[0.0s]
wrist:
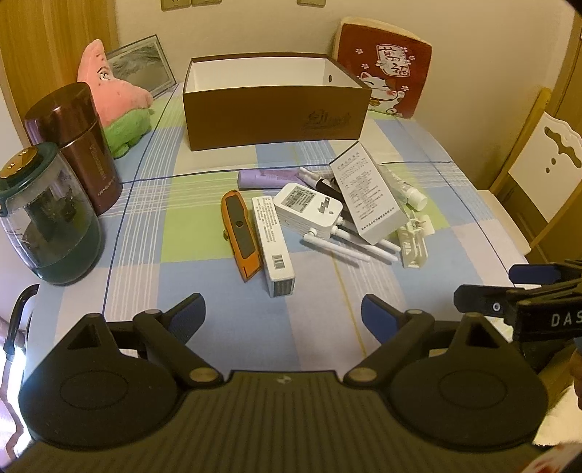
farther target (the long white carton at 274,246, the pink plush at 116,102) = pink plush
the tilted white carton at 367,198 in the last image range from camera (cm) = 32.2
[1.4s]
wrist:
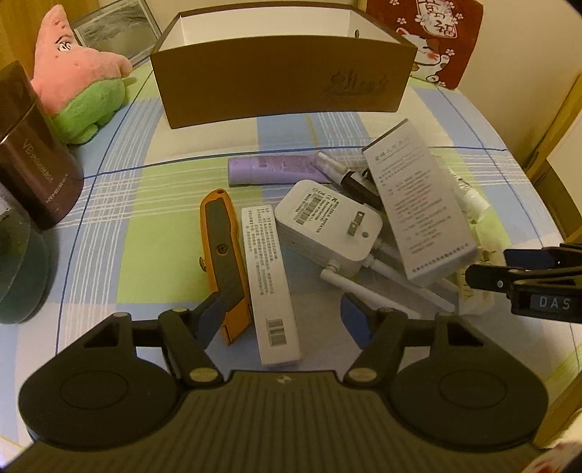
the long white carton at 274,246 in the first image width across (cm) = 2.9
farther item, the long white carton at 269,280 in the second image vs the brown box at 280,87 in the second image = brown box
